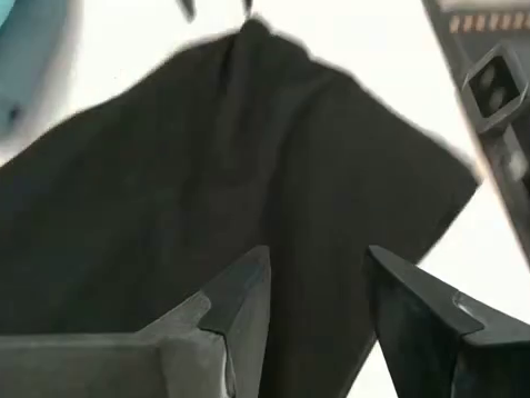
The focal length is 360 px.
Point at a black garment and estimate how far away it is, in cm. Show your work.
Pixel: (247, 153)
Edges: (6, 165), (436, 239)
Span in pixels = √((436 - 6)² + (239 - 165)²) = 436 px
Real span ≈ 27.3 cm
Distance from the camera = focal length · real span / span in pixels = 360 · 27.3 / 436 = 22.5 cm
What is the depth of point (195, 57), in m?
0.260
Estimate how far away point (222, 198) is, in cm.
22.4
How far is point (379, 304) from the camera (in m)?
0.092
